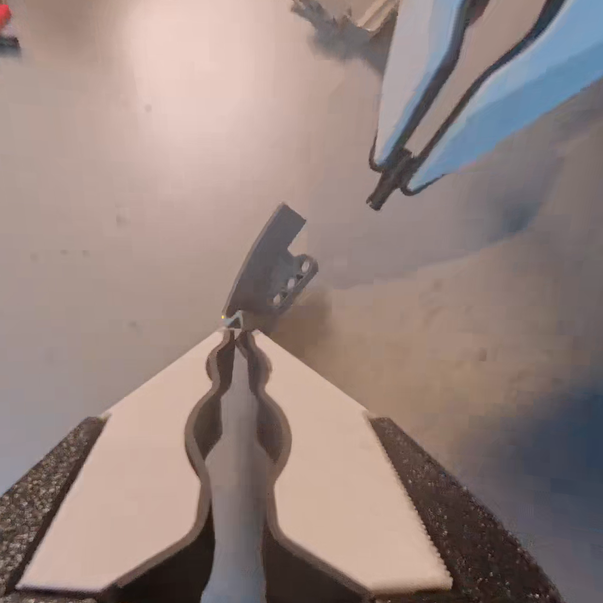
Prompt: quick q: point column 584, row 567 under 0.07 m from the cam? Yes or no?
Response: no

Prompt: How much further from the camera does point column 494, row 372 appear to be than point column 149, row 469? Answer in m.
Response: roughly 0.090 m

Prompt: Which is closer: point column 166, row 514, point column 96, row 271?
Response: point column 166, row 514

Prompt: What is the depth value of point column 89, row 130? Answer in m.
Response: roughly 0.204 m

